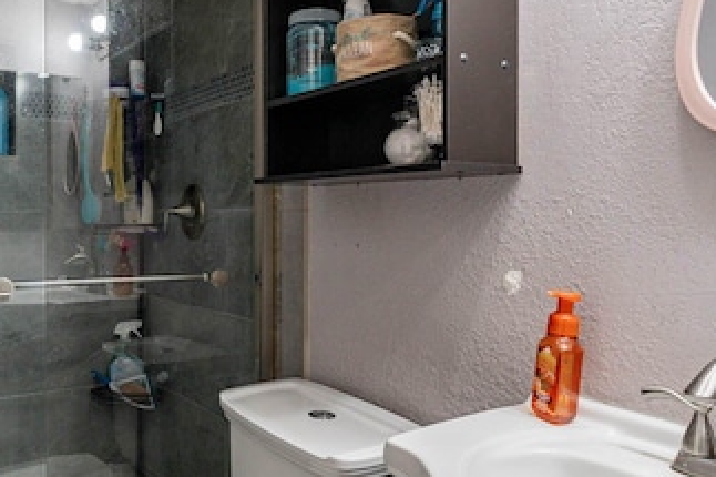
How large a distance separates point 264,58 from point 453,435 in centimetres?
91

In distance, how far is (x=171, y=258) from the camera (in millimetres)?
1742

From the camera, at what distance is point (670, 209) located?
93 centimetres

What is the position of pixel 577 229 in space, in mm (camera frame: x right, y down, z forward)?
(330, -16, 1034)

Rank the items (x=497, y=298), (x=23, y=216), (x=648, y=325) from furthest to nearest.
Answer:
1. (x=23, y=216)
2. (x=497, y=298)
3. (x=648, y=325)

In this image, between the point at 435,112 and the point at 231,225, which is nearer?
the point at 435,112

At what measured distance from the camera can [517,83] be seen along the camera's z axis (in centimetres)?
111

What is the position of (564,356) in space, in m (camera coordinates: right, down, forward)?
(0.29, 0.17, 0.98)

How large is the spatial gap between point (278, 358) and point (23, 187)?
0.82m

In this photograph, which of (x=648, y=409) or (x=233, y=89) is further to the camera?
(x=233, y=89)

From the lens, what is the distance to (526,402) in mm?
1079

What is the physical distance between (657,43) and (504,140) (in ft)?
0.84

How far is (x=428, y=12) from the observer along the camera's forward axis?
46.4 inches

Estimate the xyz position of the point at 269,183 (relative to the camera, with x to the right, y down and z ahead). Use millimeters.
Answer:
(-199, -123, 1392)

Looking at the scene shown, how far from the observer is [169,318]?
178 cm

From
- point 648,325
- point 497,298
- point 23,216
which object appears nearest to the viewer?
point 648,325

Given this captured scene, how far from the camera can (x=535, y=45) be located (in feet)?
3.56

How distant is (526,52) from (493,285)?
0.40 metres

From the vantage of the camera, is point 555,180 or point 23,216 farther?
point 23,216

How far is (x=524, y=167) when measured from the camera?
111 cm

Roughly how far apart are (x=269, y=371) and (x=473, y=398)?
2.16ft

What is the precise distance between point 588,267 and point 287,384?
77 cm

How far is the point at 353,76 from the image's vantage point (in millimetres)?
1203
